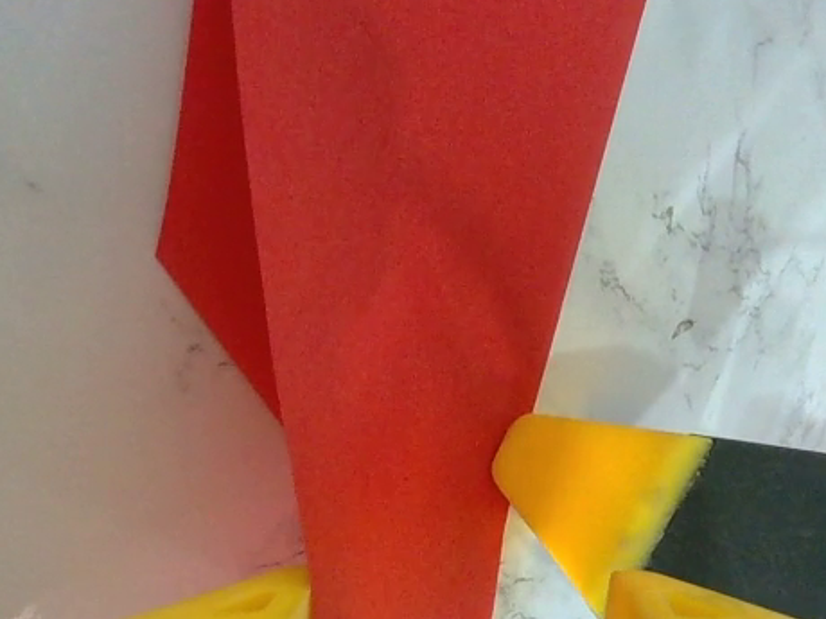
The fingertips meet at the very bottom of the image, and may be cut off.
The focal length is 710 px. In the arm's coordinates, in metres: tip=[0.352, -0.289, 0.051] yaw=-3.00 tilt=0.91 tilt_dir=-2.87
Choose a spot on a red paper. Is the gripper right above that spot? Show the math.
Red paper: pixel (428, 101)
Going straight down, the gripper lands at: (301, 510)
Offset right in the image ≈ 0.032 m
Offset up in the image ≈ 0.062 m
Image right, in the arm's axes = (cos(yaw), sin(yaw)) = (cos(-3.00), sin(-3.00)) = (-0.990, -0.141)
Image up, in the arm's axes = (-sin(yaw), cos(yaw)) = (0.141, -0.990)
Move = offset right × image right + offset up × image up = 0.032 × (-0.990, -0.141) + 0.062 × (0.141, -0.990) = (-0.023, -0.066) m
Target = tip + move = (0.352, -0.289) + (-0.023, -0.066) = (0.329, -0.355) m
Length of the move = √((-0.023)² + (-0.066)²) = 0.070 m
Lined up (within 0.02 m)? 0.070 ≥ 0.02, so no
